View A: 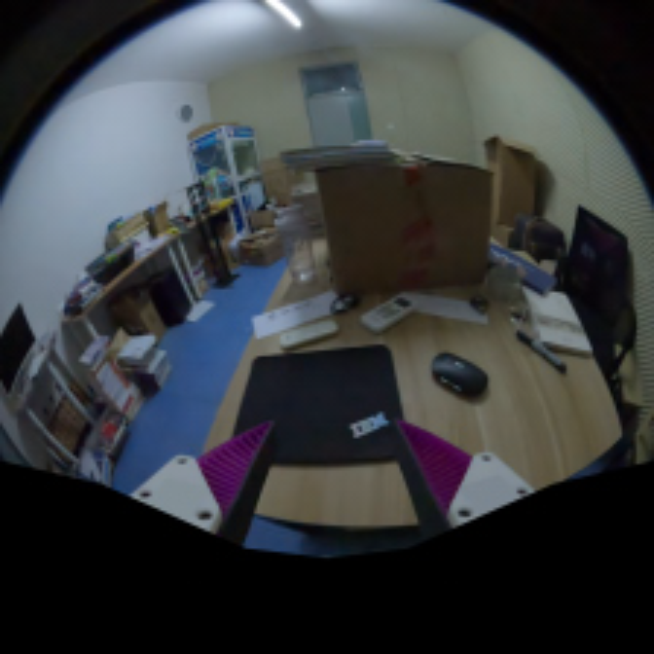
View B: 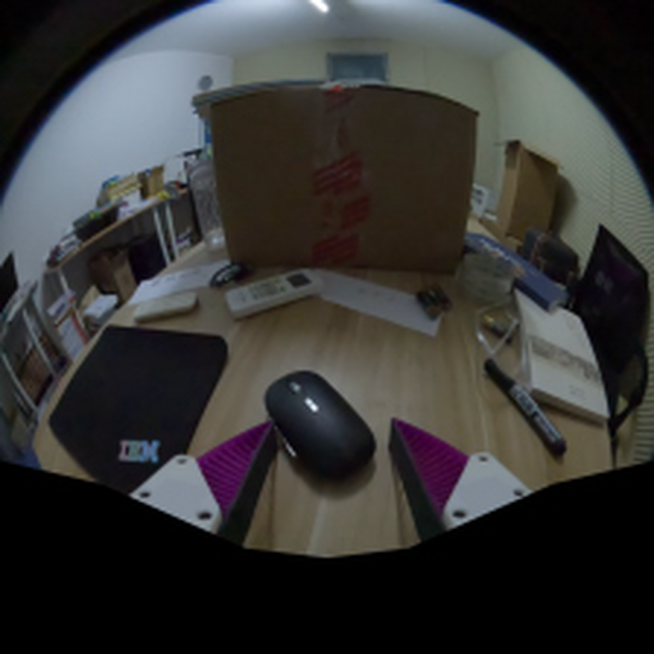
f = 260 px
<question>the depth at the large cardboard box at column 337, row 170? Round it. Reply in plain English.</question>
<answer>About 31cm from the camera.</answer>
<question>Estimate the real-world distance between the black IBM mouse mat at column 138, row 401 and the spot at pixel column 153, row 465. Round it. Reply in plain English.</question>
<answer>It comes to 8cm.</answer>
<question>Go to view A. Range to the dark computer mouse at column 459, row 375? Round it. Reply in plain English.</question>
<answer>Approximately 35cm.</answer>
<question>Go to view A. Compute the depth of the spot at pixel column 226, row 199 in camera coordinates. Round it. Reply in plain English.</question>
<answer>Looks like 264cm.</answer>
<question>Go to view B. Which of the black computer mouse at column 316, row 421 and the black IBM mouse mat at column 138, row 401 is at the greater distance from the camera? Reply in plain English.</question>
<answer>The black IBM mouse mat is the more distant one.</answer>
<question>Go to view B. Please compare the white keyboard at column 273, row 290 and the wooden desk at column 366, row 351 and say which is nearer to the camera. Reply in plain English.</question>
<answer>The wooden desk is in front.</answer>
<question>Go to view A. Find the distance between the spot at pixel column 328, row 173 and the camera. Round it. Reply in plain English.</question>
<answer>Close to 44cm.</answer>
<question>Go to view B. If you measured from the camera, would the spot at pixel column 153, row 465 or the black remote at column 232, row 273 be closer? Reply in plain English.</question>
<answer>The spot at pixel column 153, row 465 is nearer the lens.</answer>
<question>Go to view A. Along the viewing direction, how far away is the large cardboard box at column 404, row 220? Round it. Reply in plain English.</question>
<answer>Close to 49cm.</answer>
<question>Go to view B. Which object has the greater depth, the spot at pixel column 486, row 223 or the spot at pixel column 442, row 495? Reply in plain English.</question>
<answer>That would be the spot at pixel column 486, row 223.</answer>
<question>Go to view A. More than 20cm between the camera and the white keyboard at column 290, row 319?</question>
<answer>yes</answer>
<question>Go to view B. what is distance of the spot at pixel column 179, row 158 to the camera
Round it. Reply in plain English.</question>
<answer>Maybe 211cm.</answer>
